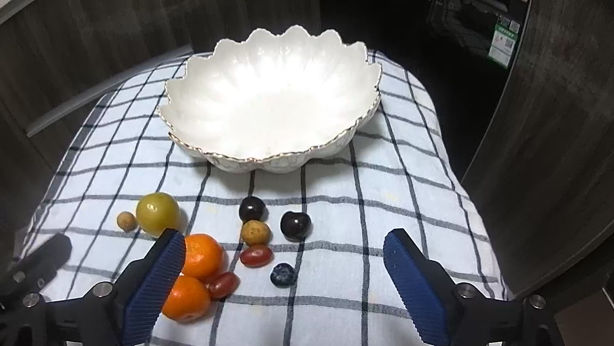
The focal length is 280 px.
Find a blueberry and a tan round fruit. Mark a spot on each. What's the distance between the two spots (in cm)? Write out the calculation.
Blueberry: pixel (294, 223), depth ~ 25.4 cm
Tan round fruit: pixel (255, 233), depth ~ 25.1 cm
Difference across the image ~ 3.6 cm
Depth difference = 25.4 - 25.1 = 0.3 cm
Total distance = sqrt(difference across the image**2 + depth difference**2) = sqrt(3.6**2 + 0.3**2) = 3.6 cm
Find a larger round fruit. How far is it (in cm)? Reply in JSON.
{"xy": [158, 212], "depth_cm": 25.5}
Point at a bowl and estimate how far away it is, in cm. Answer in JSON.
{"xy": [271, 102], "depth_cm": 40.6}
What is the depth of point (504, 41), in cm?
33.3
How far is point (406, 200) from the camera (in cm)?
27.1
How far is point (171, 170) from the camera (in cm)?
34.2
